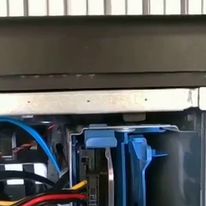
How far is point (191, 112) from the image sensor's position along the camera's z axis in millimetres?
167

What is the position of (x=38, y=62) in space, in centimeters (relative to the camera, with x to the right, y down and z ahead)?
(-3.0, -1.9, 14.4)

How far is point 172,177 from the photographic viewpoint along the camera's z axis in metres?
0.205

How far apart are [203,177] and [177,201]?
4.6cm

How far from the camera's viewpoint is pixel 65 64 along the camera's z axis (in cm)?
14.6

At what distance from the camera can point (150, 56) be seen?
0.152 m

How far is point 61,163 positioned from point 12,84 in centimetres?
8.3

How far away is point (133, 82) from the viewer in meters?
0.152

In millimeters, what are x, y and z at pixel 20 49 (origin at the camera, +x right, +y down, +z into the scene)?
(-38, -25, 143)

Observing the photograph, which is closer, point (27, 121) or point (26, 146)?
point (27, 121)

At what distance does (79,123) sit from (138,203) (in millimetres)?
69

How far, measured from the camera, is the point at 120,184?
20.3cm

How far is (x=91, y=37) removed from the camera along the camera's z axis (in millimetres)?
148

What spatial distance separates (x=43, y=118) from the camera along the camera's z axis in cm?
17.2

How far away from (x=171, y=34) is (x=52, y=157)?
10.7 cm

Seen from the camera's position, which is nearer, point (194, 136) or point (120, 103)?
point (120, 103)

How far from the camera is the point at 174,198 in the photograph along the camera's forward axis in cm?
20.4

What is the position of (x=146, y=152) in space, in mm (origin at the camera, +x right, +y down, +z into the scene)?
(24, 28, 176)

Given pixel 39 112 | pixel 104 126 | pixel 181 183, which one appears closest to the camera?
pixel 39 112

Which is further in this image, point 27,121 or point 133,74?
point 27,121

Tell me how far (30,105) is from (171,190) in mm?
116

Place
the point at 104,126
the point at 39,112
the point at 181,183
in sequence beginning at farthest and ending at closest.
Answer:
1. the point at 181,183
2. the point at 104,126
3. the point at 39,112
